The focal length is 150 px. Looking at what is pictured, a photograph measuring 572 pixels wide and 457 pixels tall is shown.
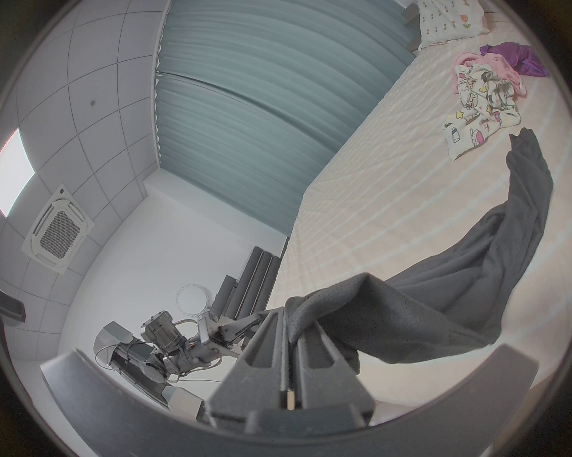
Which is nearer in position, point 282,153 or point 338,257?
point 338,257

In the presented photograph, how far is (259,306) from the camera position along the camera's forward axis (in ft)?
6.96

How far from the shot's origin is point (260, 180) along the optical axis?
211.8 cm

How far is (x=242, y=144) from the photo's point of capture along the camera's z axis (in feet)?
5.71

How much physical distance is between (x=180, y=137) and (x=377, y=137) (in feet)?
8.17

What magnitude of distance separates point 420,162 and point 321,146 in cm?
137.7

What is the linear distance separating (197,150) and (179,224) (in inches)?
51.48

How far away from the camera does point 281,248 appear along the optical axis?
274.3 cm

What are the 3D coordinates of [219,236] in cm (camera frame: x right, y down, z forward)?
(-118.0, 13.5, 260.8)

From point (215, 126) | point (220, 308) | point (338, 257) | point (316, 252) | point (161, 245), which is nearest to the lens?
point (338, 257)

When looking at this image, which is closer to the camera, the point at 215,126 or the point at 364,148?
the point at 364,148

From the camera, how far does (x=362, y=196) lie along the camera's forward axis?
1.840 ft

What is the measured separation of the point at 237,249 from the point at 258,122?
2.01 meters

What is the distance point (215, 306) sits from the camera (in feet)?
6.17

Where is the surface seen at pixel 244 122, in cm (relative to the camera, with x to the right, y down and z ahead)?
(-46.9, -120.9, 151.1)

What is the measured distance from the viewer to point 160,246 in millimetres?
2109

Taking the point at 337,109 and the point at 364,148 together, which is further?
the point at 337,109

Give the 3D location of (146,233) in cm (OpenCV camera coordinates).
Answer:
(-238.2, 7.4, 208.2)

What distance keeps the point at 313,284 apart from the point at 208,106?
2125 millimetres

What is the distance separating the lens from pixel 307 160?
1697mm

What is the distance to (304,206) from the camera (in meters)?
1.32

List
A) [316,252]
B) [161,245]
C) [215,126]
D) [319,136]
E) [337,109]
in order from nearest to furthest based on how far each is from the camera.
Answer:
[316,252], [337,109], [319,136], [215,126], [161,245]

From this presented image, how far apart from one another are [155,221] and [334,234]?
2.98 metres
